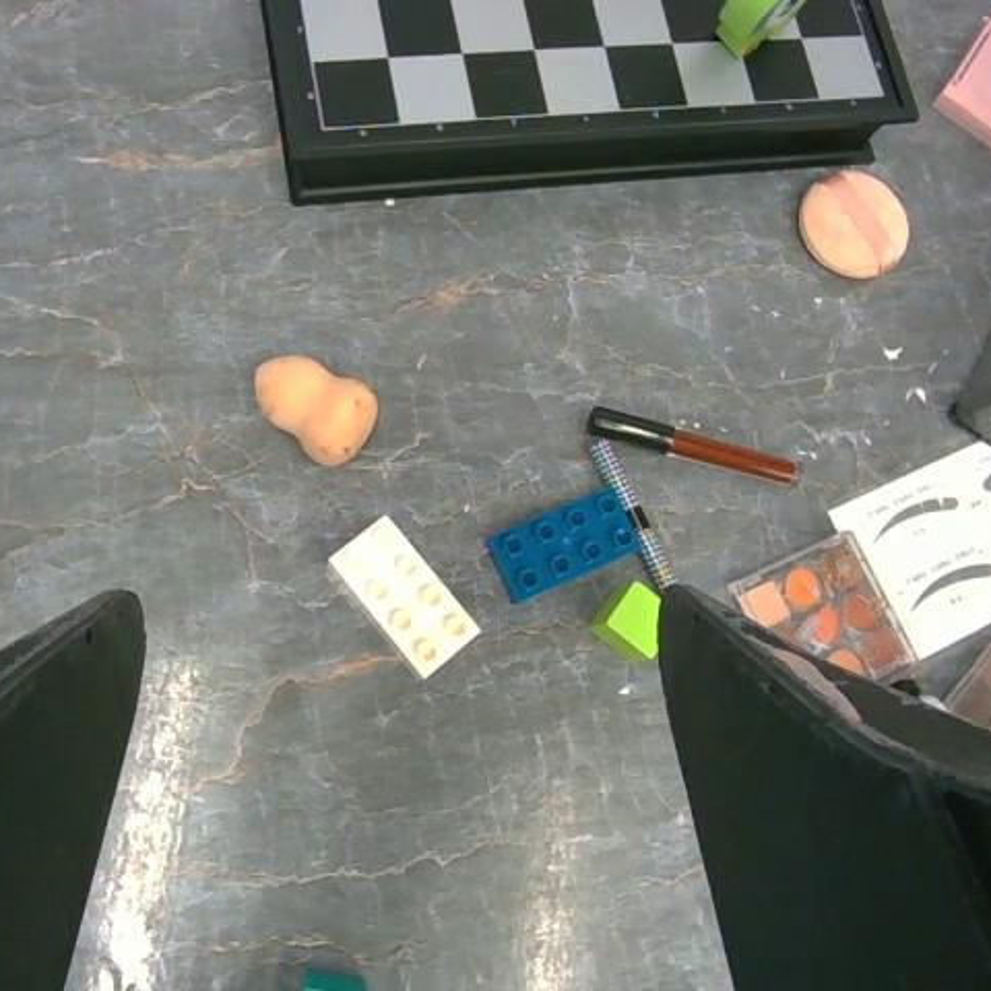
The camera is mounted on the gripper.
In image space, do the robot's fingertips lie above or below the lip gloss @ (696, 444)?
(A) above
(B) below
B
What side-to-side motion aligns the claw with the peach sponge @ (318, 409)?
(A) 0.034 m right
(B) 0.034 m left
B
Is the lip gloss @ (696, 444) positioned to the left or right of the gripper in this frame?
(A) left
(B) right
B
